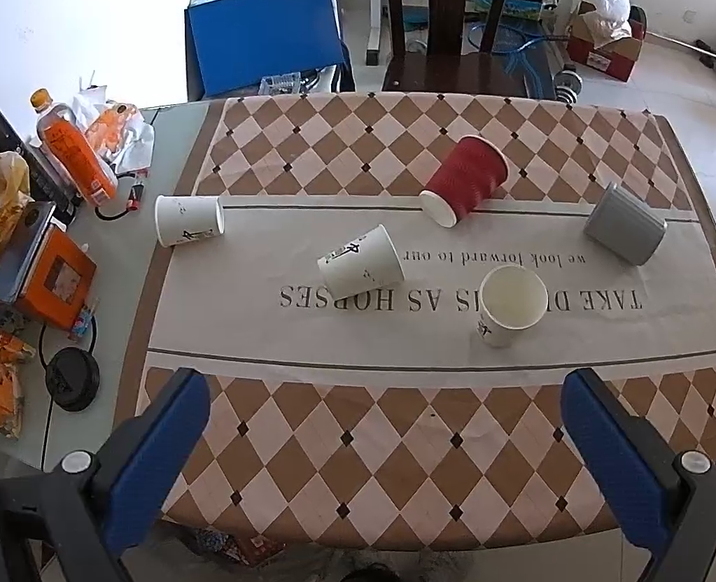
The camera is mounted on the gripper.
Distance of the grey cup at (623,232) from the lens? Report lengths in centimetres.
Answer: Approximately 49.8 centimetres.
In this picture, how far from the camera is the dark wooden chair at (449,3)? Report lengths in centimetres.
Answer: The dark wooden chair at (449,3) sits about 113.3 centimetres away.
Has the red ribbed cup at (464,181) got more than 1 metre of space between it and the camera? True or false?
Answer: false
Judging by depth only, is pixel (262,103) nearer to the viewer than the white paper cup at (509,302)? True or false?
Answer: false
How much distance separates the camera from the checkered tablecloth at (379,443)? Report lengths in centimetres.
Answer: Around 46.7 centimetres.
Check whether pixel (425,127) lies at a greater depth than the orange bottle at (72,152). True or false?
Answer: true
